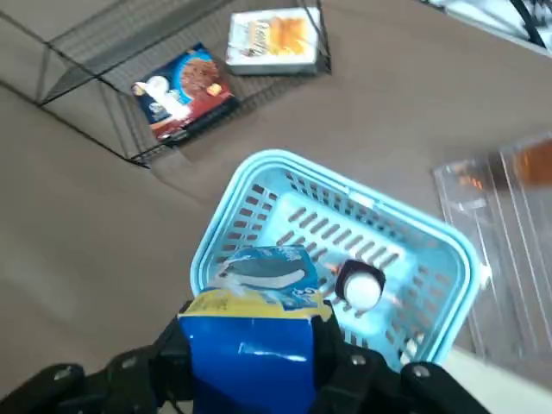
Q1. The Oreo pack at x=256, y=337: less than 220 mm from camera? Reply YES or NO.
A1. YES

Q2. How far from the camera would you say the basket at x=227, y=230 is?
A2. From where the picture was taken, the basket at x=227, y=230 is about 454 mm away.

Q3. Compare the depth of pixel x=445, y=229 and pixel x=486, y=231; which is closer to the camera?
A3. Comparing how far pixel x=445, y=229 and pixel x=486, y=231 are from the camera, the nearer is pixel x=445, y=229.

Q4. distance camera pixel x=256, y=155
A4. The range from the camera to pixel x=256, y=155 is 429 mm.

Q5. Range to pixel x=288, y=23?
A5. Seen from the camera, pixel x=288, y=23 lies at a depth of 571 mm.

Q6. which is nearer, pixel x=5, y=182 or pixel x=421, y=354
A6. Comparing pixel x=5, y=182 and pixel x=421, y=354, the smaller distance from the camera belongs to pixel x=421, y=354.

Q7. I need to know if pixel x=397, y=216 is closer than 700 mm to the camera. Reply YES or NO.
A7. YES

